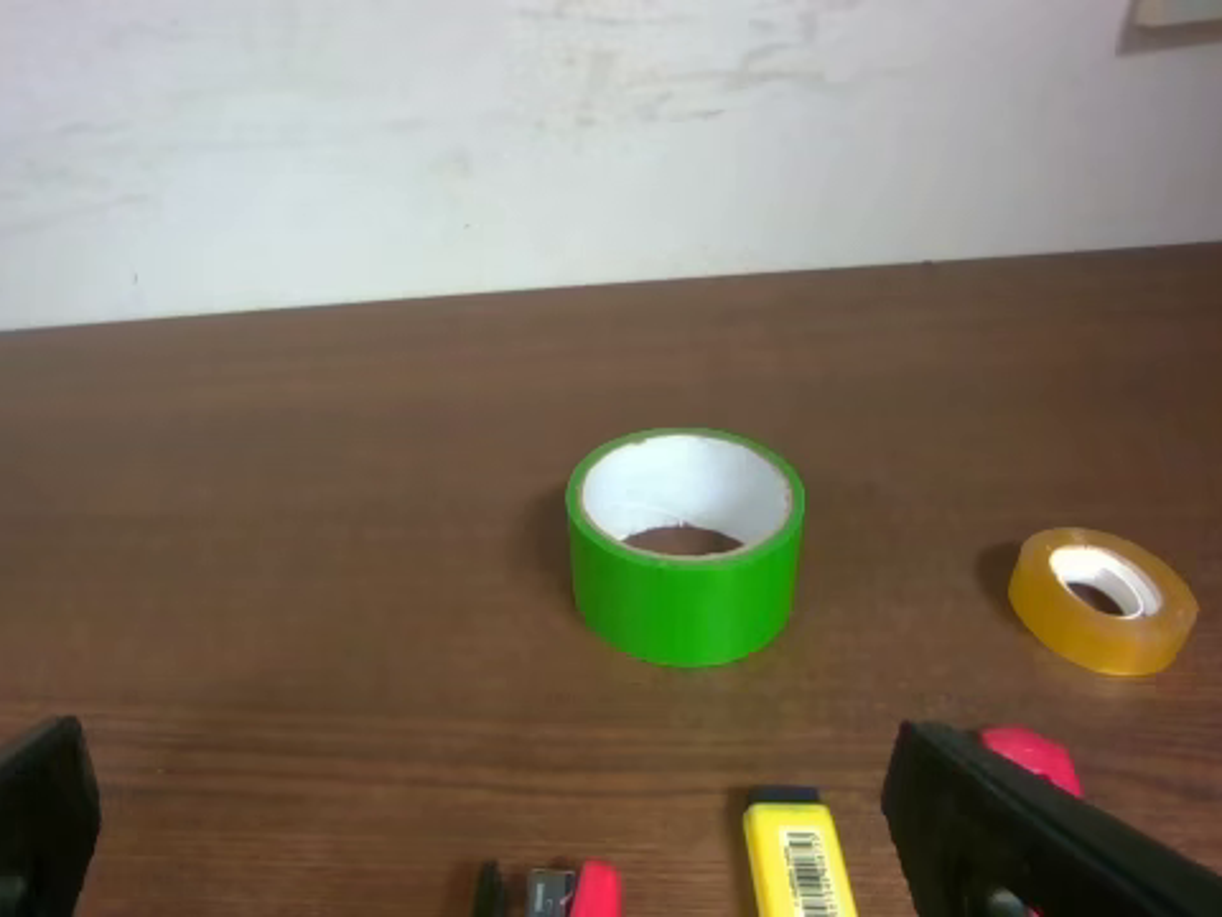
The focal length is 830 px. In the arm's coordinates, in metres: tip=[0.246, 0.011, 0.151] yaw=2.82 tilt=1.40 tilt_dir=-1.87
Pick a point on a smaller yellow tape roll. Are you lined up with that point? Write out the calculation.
Smaller yellow tape roll: at (1118, 645)
Where the gripper would land if lowered vertically: below the image
Error right in the image ≈ 0.196 m
Error up in the image ≈ 0.138 m
Image right, in the arm's axes = (cos(yaw), sin(yaw)) = (cos(2.82), sin(2.82)) = (-0.949, 0.316)
Image up, in the arm's axes = (-sin(yaw), cos(yaw)) = (-0.316, -0.949)
Move = error right × image right + error up × image up = 0.196 × (-0.949, 0.316) + 0.138 × (-0.316, -0.949) = (-0.230, -0.069) m
Target = tip + move = (0.246, 0.011) + (-0.230, -0.069) = (0.016, -0.058) m
Length of the move = √((-0.230)² + (-0.069)²) = 0.240 m
Lined up (within 0.02 m)? 0.240 ≥ 0.02, so no
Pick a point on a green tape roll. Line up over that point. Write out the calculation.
Green tape roll: at (688, 610)
Where the gripper would land if lowered vertically: below the image
Error right in the image ≈ 0.052 m
Error up in the image ≈ 0.153 m
Image right, in the arm's axes = (cos(yaw), sin(yaw)) = (cos(2.82), sin(2.82)) = (-0.949, 0.316)
Image up, in the arm's axes = (-sin(yaw), cos(yaw)) = (-0.316, -0.949)
Move = error right × image right + error up × image up = 0.052 × (-0.949, 0.316) + 0.153 × (-0.316, -0.949) = (-0.098, -0.129) m
Target = tip + move = (0.246, 0.011) + (-0.098, -0.129) = (0.148, -0.118) m
Length of the move = √((-0.098)² + (-0.129)²) = 0.162 m
Lined up before moving (within 0.02 m)? 0.162 ≥ 0.02, so no
